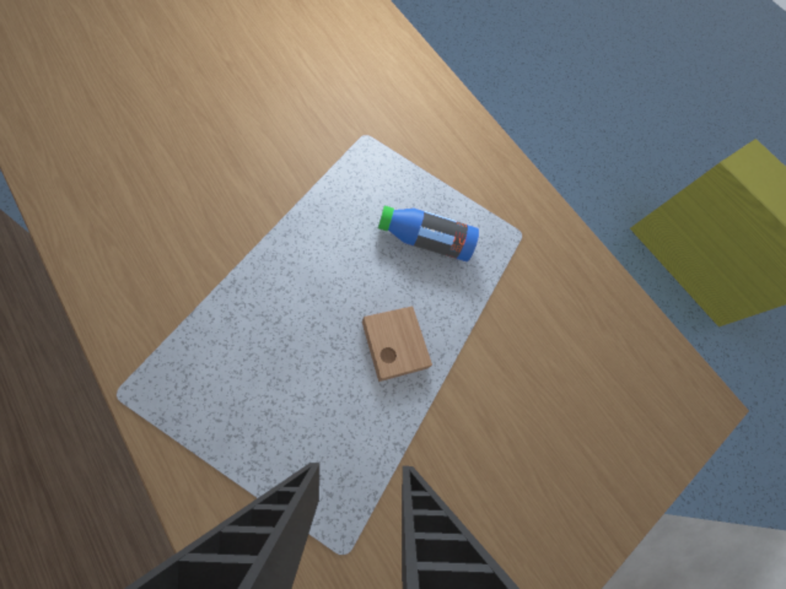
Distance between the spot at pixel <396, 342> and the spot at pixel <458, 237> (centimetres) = 15.0
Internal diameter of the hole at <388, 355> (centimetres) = 1.8
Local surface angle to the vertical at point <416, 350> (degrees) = 90
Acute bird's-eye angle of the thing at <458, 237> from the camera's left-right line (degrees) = 13
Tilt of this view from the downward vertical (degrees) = 26
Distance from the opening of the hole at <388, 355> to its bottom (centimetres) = 0.9
